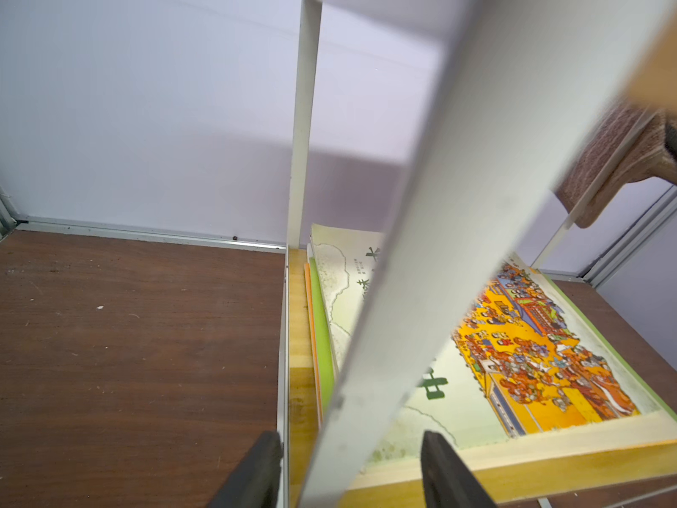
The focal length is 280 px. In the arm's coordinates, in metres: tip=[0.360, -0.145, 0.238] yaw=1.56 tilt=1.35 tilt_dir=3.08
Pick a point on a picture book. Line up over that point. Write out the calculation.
Picture book: at (534, 352)
Going straight down, the gripper lands: below the picture
Offset right in the picture ~ 0.153 m
Offset up in the picture ~ 0.083 m
Picture right, in the arm's axes = (cos(yaw), sin(yaw)) = (cos(1.56), sin(1.56)) = (0.011, 1.000)
Picture up, in the arm's axes = (-sin(yaw), cos(yaw)) = (-1.000, 0.011)
Move = offset right * picture right + offset up * picture up = 0.153 * (0.011, 1.000) + 0.083 * (-1.000, 0.011) = (-0.081, 0.154) m
Goal = tip + move = (0.360, -0.145) + (-0.081, 0.154) = (0.279, 0.009) m
Length of the move = sqrt((-0.081)**2 + 0.154**2) = 0.174 m
Lined up before the move (within 0.02 m)? 0.174 >= 0.02, so no
